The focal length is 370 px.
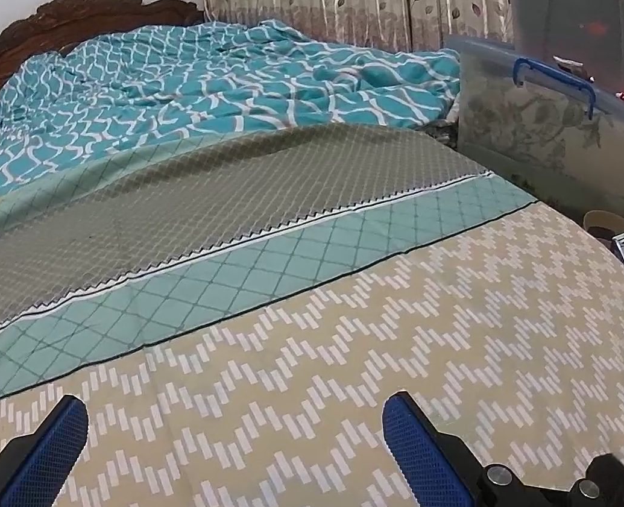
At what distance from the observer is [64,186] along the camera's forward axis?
1.392 feet

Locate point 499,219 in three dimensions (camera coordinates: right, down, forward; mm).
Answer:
(212, -43, 379)

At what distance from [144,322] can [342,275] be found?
15.4 centimetres

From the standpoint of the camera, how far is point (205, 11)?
6.507ft

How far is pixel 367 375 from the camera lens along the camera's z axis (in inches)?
8.45

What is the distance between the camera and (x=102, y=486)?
0.144 meters

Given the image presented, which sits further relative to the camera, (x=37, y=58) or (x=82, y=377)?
(x=37, y=58)

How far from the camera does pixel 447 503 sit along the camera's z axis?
6.8cm

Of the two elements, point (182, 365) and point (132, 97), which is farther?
point (132, 97)

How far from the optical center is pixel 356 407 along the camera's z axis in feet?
0.645

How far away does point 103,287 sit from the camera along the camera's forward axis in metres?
0.275

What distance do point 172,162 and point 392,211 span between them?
0.294 m

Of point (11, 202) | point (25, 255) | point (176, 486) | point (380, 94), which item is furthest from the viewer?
point (380, 94)

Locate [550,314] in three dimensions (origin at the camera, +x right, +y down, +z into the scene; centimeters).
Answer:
(20.2, 4.2, 26.2)

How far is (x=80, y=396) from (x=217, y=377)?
0.299 ft

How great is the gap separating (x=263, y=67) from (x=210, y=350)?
114.1 centimetres

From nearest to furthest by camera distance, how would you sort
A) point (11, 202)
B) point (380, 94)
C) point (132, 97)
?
1. point (11, 202)
2. point (380, 94)
3. point (132, 97)

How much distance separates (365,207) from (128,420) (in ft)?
0.978

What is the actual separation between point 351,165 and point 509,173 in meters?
0.354

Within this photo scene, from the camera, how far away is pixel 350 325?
0.247 m

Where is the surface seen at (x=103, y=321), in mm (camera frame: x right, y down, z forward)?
(-154, 49, 241)

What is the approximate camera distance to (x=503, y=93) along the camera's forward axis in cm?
55.4

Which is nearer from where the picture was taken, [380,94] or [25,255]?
[25,255]
